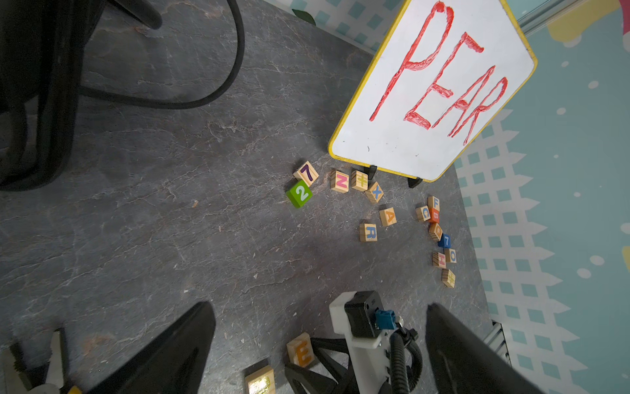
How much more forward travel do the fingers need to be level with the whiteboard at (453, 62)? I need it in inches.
Close to 12.5 inches.
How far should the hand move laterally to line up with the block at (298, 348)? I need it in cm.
I'd say 2.4 centimeters left.
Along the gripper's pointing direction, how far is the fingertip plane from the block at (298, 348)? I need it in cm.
Roughly 10.4 centimeters ahead of the tips.
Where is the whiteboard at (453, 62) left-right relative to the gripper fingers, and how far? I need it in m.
I'd say 0.207 meters right.
